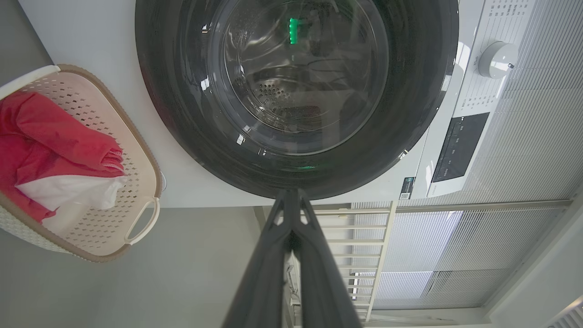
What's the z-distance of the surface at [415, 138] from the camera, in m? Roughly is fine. Roughly 0.37 metres from the viewpoint.
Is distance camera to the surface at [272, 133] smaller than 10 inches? Nope.
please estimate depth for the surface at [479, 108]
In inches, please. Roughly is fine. The depth is 15 inches.
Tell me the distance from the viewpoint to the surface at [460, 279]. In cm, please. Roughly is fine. I'd say 166 centimetres.
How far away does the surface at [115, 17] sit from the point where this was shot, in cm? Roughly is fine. Maybe 33 centimetres.
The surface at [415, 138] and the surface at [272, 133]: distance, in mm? Around 256 millimetres.
